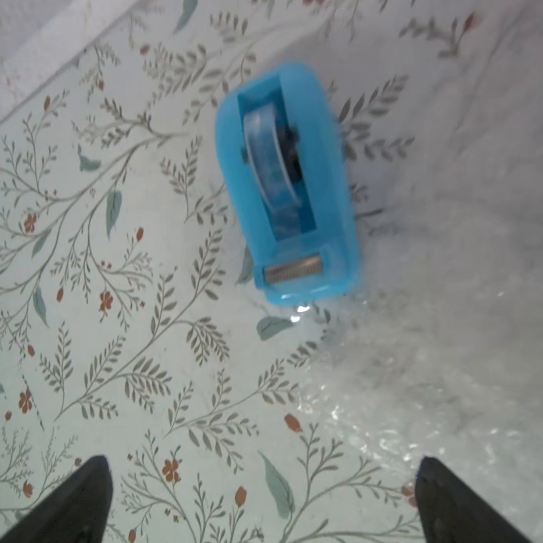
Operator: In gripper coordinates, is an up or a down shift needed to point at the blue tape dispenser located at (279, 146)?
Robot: up
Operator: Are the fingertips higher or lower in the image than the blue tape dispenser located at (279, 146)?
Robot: lower
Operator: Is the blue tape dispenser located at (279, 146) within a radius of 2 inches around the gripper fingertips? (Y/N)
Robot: N
